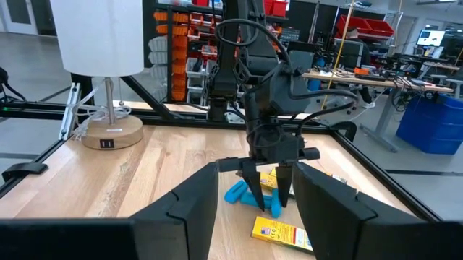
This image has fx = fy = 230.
jaw alignment to the blue eraser located at (236, 191) = Left 0.3 centimetres; down 19.7 centimetres.
in-plane offset from the gripper axis to the yellow box located at (273, 231) = Right 5.2 centimetres; down 21.2 centimetres.
TCP to the blue eraser located at (236, 191) along tool axis = 26.7 centimetres.
camera range to the yellow box located at (273, 231) = 35.5 centimetres.
